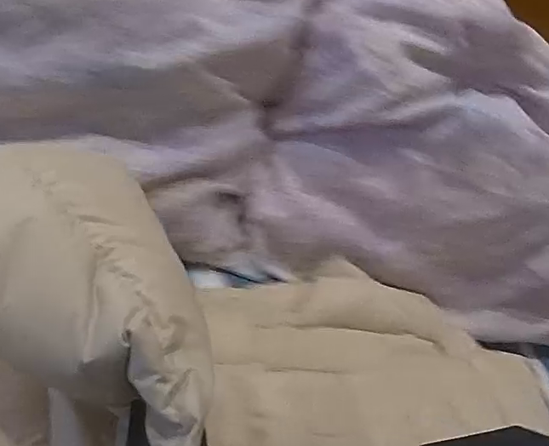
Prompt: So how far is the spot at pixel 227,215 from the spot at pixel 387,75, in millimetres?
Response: 177 mm

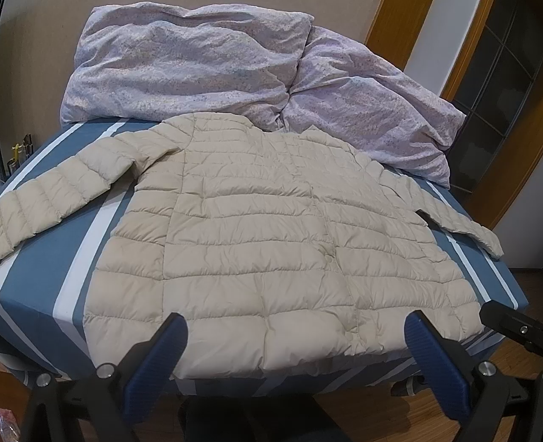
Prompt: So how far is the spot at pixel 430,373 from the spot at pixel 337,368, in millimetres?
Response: 188 mm

